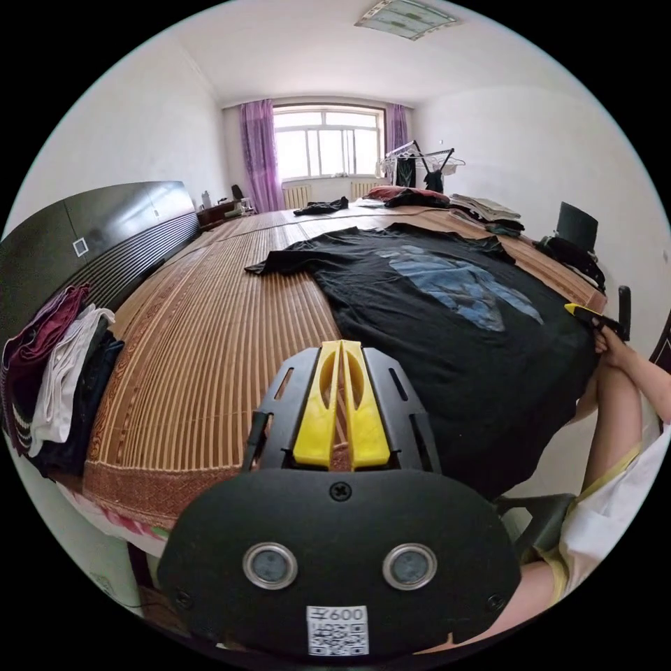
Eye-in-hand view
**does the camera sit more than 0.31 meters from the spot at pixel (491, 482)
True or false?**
false

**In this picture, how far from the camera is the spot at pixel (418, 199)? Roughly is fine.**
1.37 meters

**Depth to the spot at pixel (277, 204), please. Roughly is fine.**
3.93 meters

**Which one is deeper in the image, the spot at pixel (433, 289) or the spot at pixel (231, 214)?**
the spot at pixel (231, 214)

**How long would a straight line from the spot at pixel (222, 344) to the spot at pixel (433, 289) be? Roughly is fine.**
0.46 meters

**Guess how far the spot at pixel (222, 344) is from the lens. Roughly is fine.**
0.33 meters

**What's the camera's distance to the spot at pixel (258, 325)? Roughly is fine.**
0.37 meters

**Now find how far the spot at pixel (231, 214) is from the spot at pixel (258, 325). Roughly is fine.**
2.63 meters

